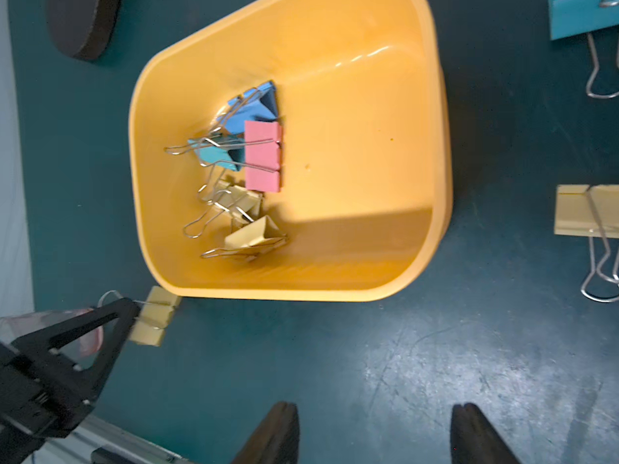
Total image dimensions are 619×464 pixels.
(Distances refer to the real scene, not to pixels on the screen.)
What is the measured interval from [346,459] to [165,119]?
0.959 feet

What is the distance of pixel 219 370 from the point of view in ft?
1.116

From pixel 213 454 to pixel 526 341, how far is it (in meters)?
0.314

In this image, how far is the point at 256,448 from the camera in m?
0.077

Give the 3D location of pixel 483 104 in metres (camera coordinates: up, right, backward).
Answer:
(0.073, 0.108, -0.190)

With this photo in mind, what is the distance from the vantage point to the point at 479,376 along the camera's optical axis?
0.195 metres

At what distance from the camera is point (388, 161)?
22.6 centimetres

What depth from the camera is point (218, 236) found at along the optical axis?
0.308 m

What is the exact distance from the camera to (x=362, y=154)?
0.782 ft

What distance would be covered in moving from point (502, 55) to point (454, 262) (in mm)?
120

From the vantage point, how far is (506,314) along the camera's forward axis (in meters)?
0.185

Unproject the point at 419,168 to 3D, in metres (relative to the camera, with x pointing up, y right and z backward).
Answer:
(0.040, 0.074, -0.212)

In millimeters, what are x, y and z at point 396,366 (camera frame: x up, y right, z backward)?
(-90, 64, -229)

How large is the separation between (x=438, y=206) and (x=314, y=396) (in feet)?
0.633

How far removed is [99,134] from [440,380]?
0.465 metres

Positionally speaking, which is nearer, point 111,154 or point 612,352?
point 612,352

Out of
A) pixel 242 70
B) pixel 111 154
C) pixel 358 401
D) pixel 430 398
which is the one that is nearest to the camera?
pixel 430 398

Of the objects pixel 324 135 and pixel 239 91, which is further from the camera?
pixel 239 91

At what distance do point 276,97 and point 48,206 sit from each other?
43.1 centimetres

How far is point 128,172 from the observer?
1.380 ft

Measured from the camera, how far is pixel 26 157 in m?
0.580

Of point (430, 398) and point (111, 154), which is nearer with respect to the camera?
point (430, 398)

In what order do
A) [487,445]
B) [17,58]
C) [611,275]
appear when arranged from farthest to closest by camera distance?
[17,58] > [611,275] > [487,445]
